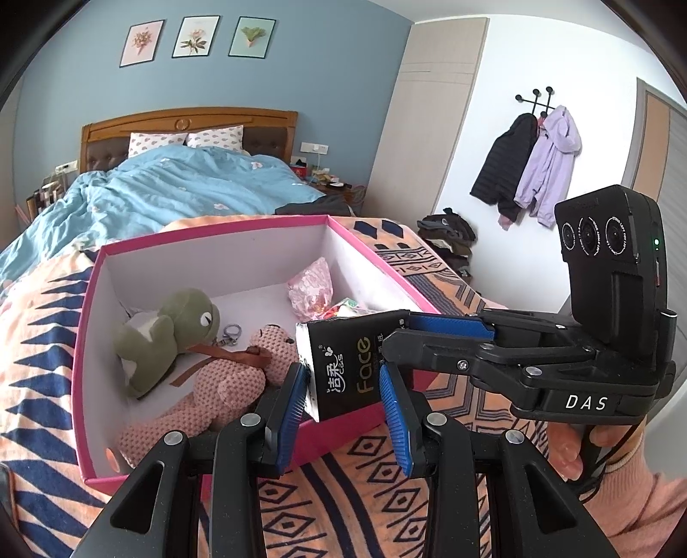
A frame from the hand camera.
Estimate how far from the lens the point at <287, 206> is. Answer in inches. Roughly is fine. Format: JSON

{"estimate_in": 33}

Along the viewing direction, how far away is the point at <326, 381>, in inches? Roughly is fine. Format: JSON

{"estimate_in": 5}

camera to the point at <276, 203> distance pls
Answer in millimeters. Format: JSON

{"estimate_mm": 976}

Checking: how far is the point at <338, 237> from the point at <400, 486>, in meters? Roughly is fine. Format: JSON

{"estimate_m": 0.29}

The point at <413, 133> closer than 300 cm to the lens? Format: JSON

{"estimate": true}

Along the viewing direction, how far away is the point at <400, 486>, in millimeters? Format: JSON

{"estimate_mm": 199}

